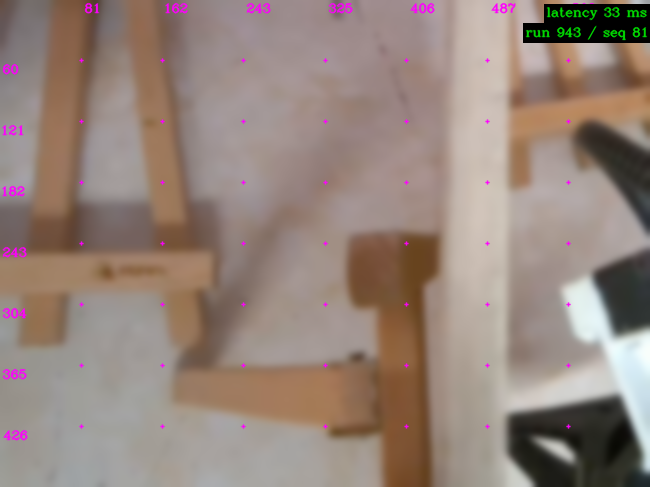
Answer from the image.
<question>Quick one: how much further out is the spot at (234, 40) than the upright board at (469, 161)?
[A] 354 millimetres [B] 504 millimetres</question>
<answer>[A]</answer>
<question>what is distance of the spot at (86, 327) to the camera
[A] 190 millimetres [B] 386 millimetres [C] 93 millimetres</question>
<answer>[B]</answer>
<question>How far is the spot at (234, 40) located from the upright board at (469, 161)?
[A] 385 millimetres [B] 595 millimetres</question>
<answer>[A]</answer>
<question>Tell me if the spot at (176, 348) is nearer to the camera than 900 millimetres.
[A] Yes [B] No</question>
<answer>[A]</answer>
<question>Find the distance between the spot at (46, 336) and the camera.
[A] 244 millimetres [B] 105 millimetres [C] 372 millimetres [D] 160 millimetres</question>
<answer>[C]</answer>
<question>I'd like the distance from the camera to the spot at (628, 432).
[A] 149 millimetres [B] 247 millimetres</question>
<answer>[B]</answer>
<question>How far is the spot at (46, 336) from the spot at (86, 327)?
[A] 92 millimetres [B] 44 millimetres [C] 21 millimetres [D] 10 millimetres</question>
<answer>[C]</answer>
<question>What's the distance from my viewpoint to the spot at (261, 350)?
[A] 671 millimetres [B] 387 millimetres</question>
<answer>[B]</answer>
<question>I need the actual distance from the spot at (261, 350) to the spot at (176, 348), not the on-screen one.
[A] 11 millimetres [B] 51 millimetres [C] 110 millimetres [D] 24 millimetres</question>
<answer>[B]</answer>
